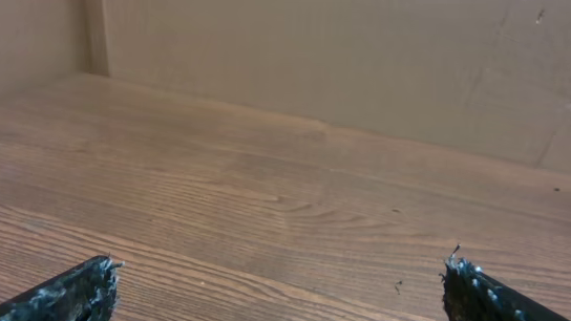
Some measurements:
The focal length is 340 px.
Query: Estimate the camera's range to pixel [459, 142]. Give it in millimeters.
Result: 596 millimeters
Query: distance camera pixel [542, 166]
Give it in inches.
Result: 22.9 inches
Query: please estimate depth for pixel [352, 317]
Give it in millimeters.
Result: 284 millimeters
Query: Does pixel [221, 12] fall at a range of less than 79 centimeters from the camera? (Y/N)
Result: Y
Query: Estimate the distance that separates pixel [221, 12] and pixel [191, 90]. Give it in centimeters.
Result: 16.3 centimeters
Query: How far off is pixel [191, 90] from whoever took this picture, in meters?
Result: 0.665 meters
